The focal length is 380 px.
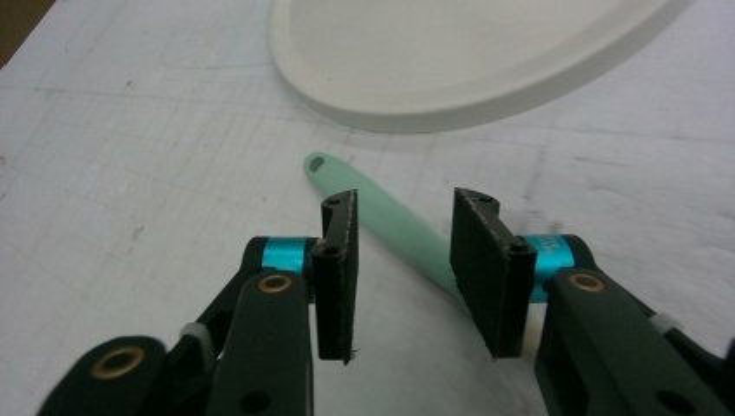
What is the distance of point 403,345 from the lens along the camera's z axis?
116 millimetres

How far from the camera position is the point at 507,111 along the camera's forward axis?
0.437ft

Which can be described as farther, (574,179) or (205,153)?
(205,153)

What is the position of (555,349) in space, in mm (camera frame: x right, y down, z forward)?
(34, 26, 68)

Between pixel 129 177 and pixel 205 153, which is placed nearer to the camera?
pixel 205 153

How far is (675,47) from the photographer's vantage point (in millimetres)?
119

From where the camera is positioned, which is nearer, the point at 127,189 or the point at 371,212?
the point at 371,212

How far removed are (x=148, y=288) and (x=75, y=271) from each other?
6.7 centimetres

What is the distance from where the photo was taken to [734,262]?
0.299ft

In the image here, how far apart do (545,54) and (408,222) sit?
0.236 feet

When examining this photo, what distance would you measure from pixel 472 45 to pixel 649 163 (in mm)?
71

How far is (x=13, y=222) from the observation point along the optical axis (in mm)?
266

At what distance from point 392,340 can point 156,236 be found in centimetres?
13.8

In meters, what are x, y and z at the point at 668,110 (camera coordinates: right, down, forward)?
(0.090, -0.029, 0.112)

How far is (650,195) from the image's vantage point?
0.343 ft

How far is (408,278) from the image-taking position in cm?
12.5

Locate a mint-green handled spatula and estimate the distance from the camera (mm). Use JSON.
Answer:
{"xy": [373, 212], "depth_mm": 140}

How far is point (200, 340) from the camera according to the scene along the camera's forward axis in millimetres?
65
